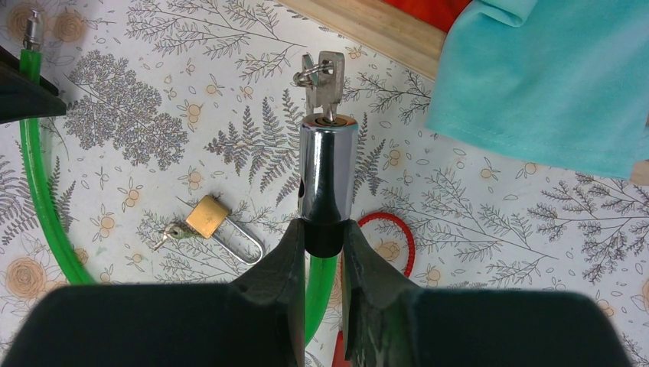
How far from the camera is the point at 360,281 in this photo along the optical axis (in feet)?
0.262

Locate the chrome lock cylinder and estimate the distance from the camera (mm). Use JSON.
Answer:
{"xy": [324, 164], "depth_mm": 128}

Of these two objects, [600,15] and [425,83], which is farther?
[425,83]

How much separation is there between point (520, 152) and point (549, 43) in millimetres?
72

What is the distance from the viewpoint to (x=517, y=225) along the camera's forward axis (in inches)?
10.97

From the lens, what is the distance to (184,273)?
29.9 cm

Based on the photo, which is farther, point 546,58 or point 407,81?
point 407,81

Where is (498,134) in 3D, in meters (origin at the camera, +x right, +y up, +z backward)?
(0.112, 0.034, -0.216)

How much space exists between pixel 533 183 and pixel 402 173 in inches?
4.32

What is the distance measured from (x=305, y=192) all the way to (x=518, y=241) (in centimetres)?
22.9

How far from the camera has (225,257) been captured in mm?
297

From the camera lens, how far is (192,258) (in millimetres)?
299

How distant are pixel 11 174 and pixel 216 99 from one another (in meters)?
0.209

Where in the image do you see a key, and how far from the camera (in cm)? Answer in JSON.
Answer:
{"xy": [327, 73], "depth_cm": 12.9}

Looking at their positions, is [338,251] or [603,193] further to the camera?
[603,193]

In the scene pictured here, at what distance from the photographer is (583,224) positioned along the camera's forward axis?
275 mm

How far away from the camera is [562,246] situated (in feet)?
0.907

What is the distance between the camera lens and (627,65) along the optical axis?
19.8cm

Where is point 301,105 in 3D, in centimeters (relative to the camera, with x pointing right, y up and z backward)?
(-2.3, 7.1, -28.8)
